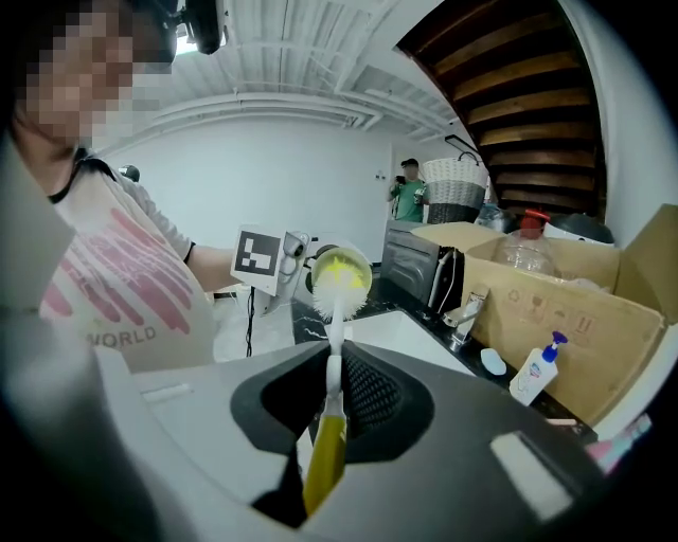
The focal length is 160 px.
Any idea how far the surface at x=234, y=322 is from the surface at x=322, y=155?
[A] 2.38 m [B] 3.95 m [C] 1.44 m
A
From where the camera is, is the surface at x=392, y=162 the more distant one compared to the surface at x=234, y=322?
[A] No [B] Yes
B
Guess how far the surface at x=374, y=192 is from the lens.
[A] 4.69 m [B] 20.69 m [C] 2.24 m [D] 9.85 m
C
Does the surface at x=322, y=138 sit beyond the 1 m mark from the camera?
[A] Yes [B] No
A
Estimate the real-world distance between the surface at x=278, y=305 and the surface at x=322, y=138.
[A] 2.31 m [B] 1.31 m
A
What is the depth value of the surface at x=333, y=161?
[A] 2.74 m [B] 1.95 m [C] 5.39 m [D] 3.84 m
B
